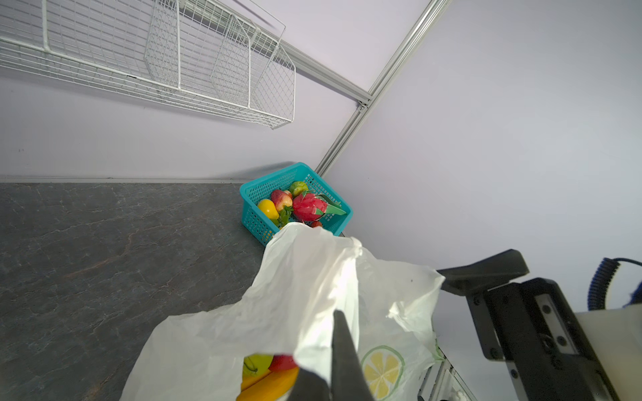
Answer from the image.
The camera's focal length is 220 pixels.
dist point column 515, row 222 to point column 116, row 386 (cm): 89
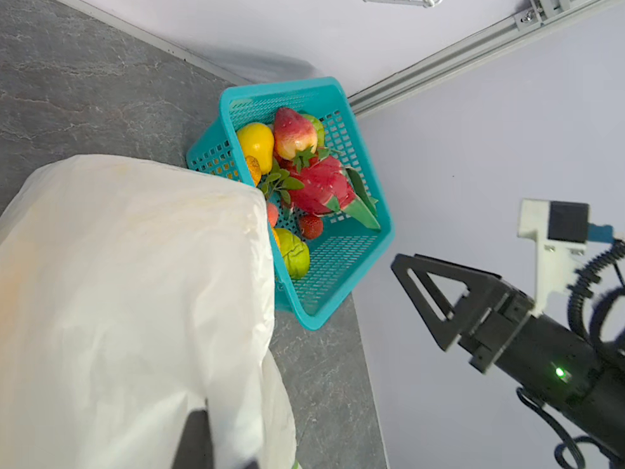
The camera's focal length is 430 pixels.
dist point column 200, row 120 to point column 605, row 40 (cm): 60
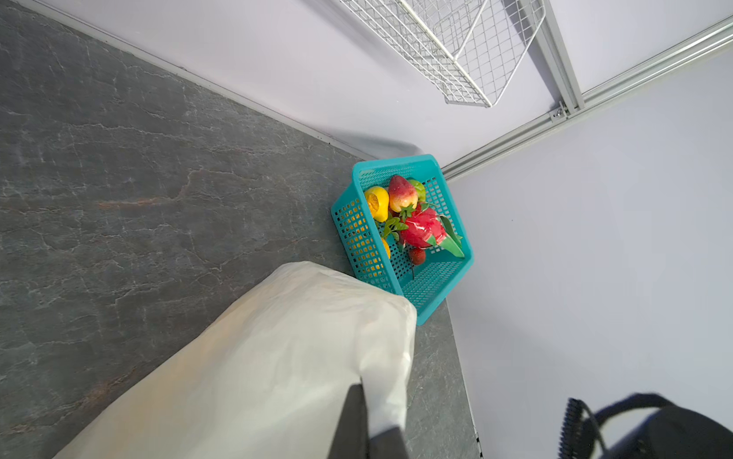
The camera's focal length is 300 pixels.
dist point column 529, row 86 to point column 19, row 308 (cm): 81
